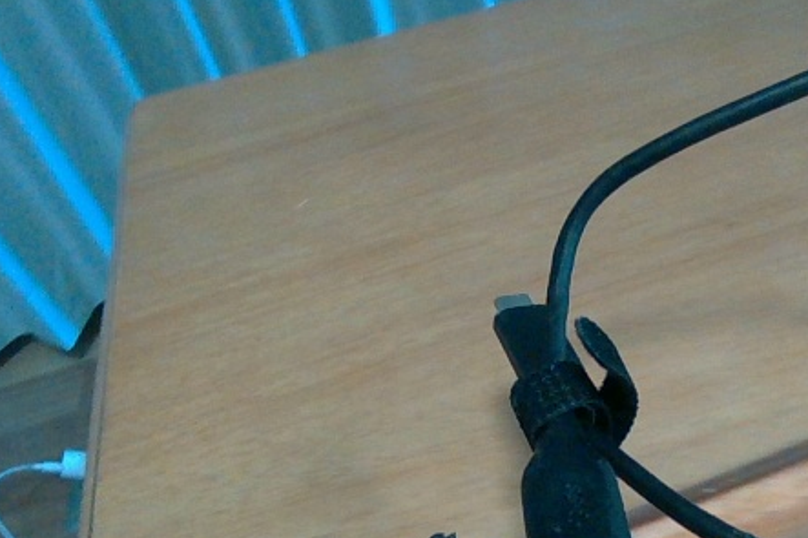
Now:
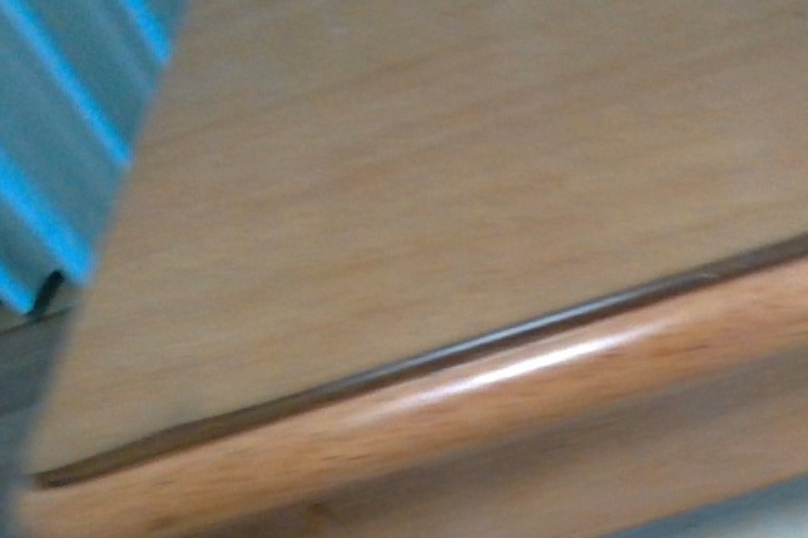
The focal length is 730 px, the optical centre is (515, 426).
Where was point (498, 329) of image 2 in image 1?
out of view
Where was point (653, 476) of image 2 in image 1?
out of view
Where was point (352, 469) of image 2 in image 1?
out of view
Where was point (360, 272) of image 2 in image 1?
[388, 483]
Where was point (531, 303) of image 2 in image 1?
hidden
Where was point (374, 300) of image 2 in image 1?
[409, 513]
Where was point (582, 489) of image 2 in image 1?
out of view
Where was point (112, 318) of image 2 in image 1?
[136, 531]
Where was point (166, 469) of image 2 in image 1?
out of view
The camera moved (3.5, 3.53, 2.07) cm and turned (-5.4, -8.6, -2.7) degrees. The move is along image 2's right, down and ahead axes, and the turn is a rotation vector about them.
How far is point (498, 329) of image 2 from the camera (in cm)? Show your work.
In image 1: out of view, so can't triangulate
Depth by eye ≈ 16.3 cm
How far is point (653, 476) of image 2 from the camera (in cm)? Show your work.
In image 1: out of view, so can't triangulate
Depth by eye ≈ 20.8 cm
